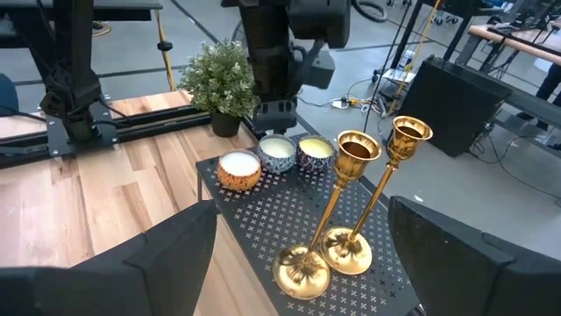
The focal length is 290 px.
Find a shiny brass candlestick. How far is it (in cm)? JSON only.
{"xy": [345, 249], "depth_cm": 34.6}
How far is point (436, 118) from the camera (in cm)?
221.5
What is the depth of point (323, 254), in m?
0.349
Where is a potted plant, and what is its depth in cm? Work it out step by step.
Pixel: (216, 79)
Edge pixels: (200, 54), (248, 114)
Apparent size = sqrt((248 - 200)^2 + (114 - 54)^2) = 77 px
Actual size: about 15.7 cm
Distance from the camera = focal length * actual size / apparent size = 290 * 15.7 / 77 = 59.1 cm
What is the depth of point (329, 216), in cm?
26.0
